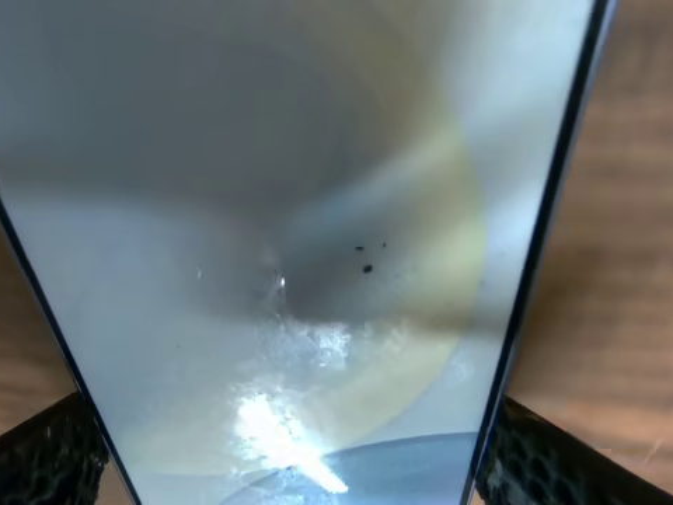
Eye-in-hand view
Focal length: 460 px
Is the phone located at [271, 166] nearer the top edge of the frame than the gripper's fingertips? yes
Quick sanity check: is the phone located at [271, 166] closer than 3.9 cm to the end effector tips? no
